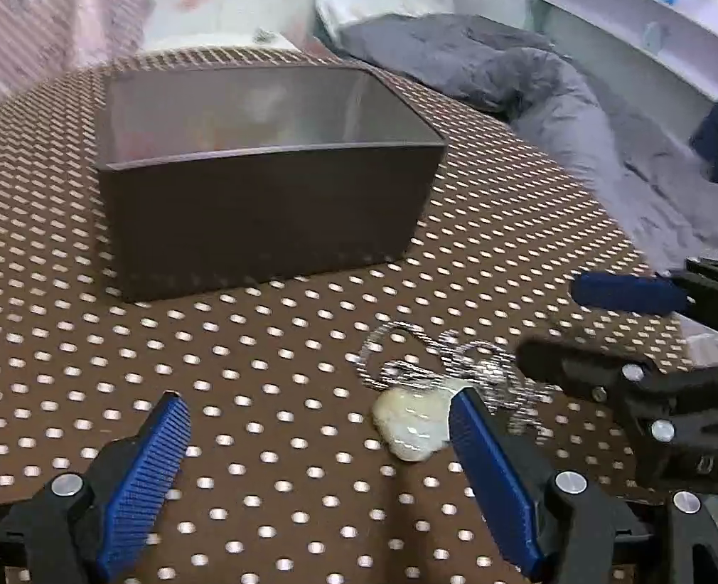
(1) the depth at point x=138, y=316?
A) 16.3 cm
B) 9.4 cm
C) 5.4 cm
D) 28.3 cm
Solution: A
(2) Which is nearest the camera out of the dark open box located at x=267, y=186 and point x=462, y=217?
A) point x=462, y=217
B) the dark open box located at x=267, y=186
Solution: B
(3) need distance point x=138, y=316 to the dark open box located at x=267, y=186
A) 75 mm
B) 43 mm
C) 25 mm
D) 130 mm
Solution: A
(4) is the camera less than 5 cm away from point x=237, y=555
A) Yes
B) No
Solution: B
